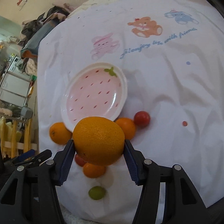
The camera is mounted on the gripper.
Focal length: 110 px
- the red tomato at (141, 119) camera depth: 7.1 inches
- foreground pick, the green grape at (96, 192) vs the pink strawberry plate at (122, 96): The green grape
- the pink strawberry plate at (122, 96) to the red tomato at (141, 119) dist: 2.7 inches
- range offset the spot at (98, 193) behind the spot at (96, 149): 2.4 inches
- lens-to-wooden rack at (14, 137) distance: 39.5 inches
